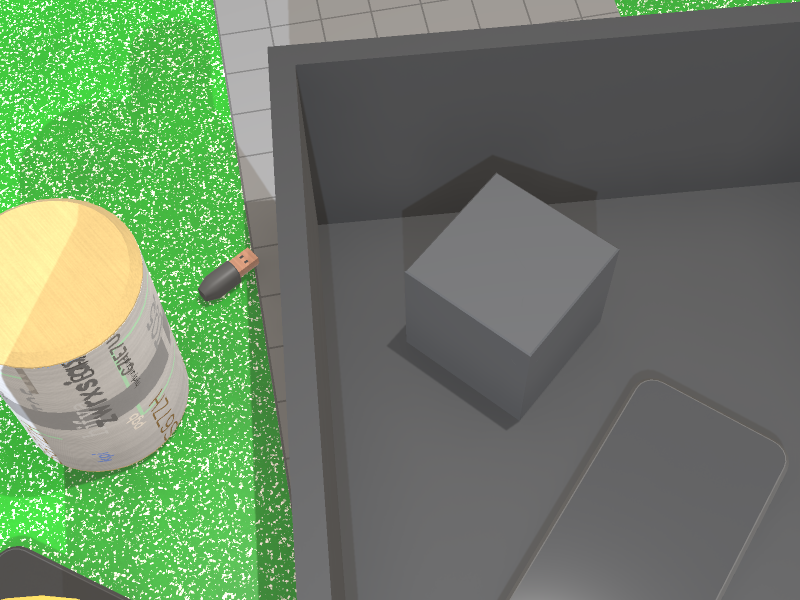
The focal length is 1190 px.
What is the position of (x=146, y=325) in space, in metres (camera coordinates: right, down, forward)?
(-0.098, 0.010, 0.459)

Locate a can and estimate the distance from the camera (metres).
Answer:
[85, 337], 0.431 metres

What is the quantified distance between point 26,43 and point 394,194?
23.4cm

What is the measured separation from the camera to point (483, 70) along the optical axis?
1.612 feet

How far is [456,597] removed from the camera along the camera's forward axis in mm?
488

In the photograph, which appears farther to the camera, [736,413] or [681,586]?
[736,413]

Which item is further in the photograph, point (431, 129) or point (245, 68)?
point (245, 68)

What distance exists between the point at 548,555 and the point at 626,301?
0.132 metres

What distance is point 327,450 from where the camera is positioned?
1.459 ft

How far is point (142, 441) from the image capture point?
1.667 feet

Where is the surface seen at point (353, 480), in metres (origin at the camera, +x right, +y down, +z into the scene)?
(-0.020, 0.078, 0.513)

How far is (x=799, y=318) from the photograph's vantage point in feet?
1.801

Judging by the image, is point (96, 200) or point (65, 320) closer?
point (65, 320)

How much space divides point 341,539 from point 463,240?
13.6cm

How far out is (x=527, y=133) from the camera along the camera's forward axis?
53.1cm

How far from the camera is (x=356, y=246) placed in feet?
1.878

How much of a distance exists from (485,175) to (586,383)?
0.353 ft

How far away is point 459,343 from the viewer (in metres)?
0.507
